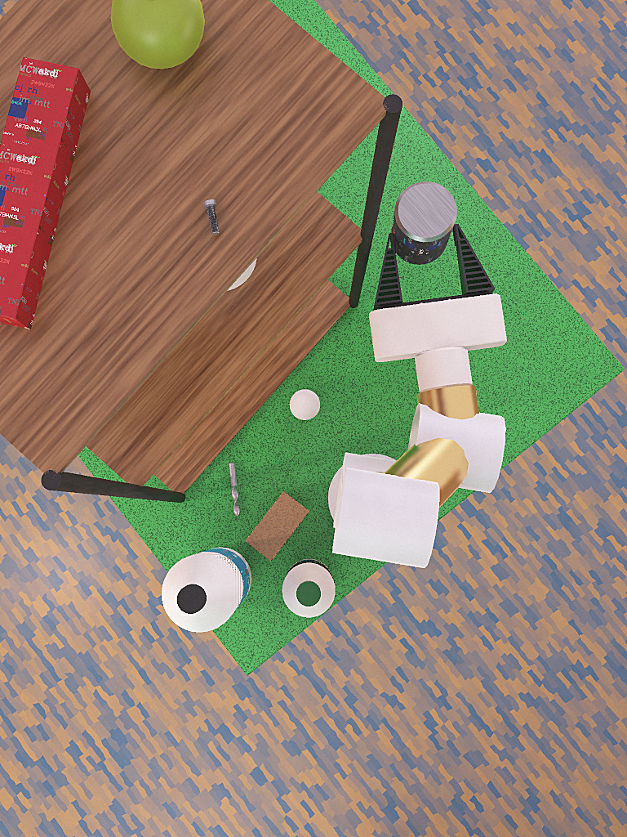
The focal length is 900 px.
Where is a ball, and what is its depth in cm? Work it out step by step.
Pixel: (304, 405)
Opposite edges: (304, 389), (304, 419)
Size in pixels = 419 - 389 = 30 px
True size ≈ 4.2 cm
Depth = focal length * true size / size in pixels = 900 * 4.2 / 30 = 126.0 cm
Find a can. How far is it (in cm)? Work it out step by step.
Pixel: (423, 222)
Opposite edges: (395, 213), (450, 232)
Size in pixels = sqrt((450 - 395)^2 + (232 - 213)^2) = 58 px
True size ≈ 7.0 cm
Depth = focal length * true size / size in pixels = 900 * 7.0 / 58 = 108.6 cm
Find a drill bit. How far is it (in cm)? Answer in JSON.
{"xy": [233, 486], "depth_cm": 126.8}
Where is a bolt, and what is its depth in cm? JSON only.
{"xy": [211, 215], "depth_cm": 65.6}
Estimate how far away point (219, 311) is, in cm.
97.5
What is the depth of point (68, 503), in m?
2.056
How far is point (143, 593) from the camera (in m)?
2.034
